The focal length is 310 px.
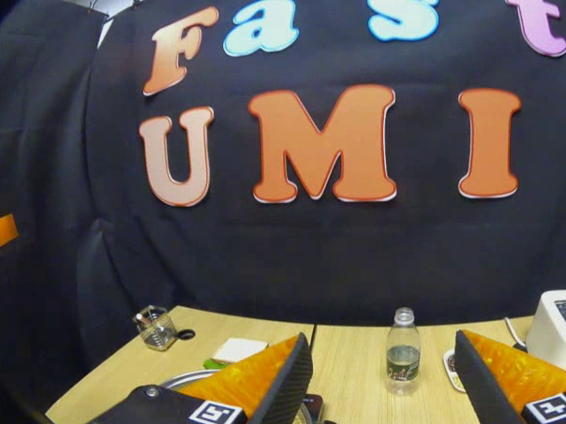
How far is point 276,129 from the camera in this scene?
716 mm

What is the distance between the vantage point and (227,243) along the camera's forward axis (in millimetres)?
843

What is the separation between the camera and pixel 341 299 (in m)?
0.784

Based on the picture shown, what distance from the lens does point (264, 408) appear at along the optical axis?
0.261ft

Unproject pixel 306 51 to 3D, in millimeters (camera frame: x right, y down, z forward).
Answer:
(29, -453, 655)

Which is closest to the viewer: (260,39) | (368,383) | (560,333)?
(560,333)

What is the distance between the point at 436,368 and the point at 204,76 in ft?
3.258

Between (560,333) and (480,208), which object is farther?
(480,208)

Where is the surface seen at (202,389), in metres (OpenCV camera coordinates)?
(-0.036, 0.073, 0.091)

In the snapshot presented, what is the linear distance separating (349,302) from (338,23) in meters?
0.841

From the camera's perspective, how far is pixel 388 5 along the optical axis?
557mm

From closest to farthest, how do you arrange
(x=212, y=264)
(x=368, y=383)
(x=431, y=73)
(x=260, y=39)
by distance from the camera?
(x=368, y=383)
(x=431, y=73)
(x=260, y=39)
(x=212, y=264)

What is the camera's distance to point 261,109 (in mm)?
718

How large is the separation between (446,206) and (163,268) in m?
0.903

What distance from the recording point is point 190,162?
0.817 metres

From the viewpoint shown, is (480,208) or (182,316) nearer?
(480,208)

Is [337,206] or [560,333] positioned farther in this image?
[337,206]

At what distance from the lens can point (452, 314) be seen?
2.258 feet

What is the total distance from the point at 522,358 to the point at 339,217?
656 mm

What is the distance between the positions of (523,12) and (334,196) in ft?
2.653

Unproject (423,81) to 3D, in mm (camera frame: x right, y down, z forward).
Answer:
(308, -355, 591)

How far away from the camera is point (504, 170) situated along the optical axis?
57.0 centimetres

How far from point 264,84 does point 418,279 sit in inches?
27.42
